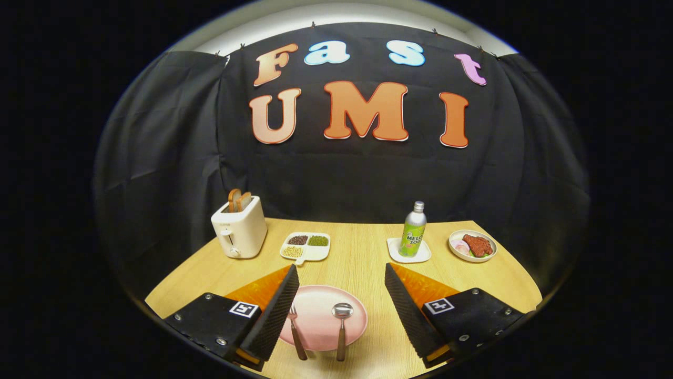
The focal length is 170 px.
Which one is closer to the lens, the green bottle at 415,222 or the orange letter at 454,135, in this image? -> green bottle
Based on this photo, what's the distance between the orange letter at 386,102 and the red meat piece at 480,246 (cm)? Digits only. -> 70.2
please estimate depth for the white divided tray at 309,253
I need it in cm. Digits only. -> 48.8
